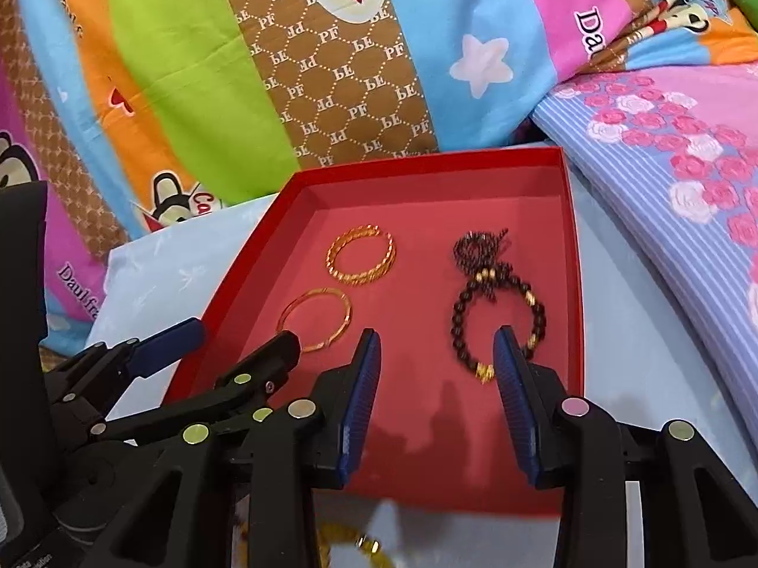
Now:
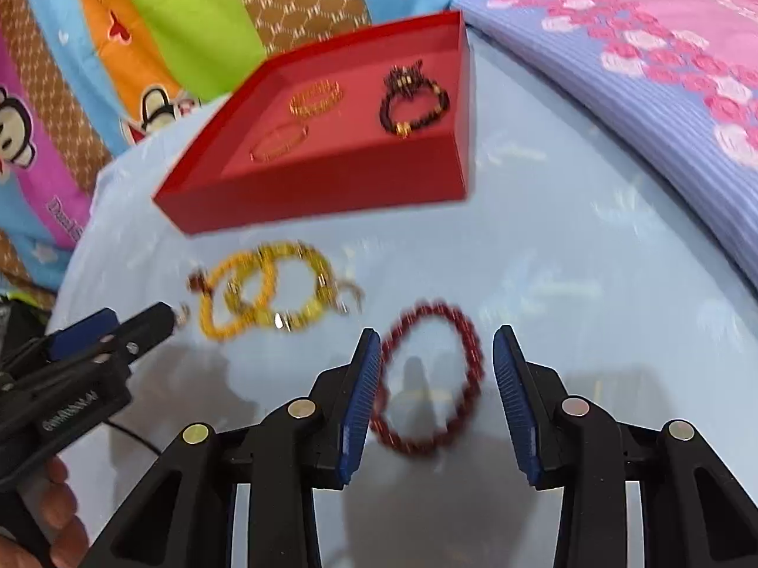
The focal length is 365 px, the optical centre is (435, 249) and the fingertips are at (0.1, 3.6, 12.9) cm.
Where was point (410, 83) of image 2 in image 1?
[493, 279]
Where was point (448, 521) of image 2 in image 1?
out of view
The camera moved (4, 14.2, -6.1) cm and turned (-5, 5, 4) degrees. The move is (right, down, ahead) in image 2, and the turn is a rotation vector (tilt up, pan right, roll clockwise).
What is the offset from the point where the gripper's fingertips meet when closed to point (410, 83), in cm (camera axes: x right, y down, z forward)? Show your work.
In image 1: (493, 279)
Lens distortion: too large to triangulate
Depth by eye ≈ 29.6 cm
Right of the camera ≈ -2.3 cm
Down from the camera ≈ -14.6 cm
From the fingertips = (right, down, depth) - fingertips = (-2.3, -14.6, 29.6) - (0.1, 3.6, 12.9) = (-2.4, -18.2, 16.7) cm
Would the fingertips close on that exact spot? no
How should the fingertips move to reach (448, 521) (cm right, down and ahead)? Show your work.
In image 1: out of view, so can't triangulate
Depth by eye ≈ 11.2 cm
Right of the camera ≈ 0.5 cm
Down from the camera ≈ 10.5 cm
From the fingertips = (right, down, depth) - fingertips = (0.5, 10.5, 11.2) - (0.1, 3.6, 12.9) = (0.4, 6.9, -1.7) cm
Would the fingertips close on that exact spot? no
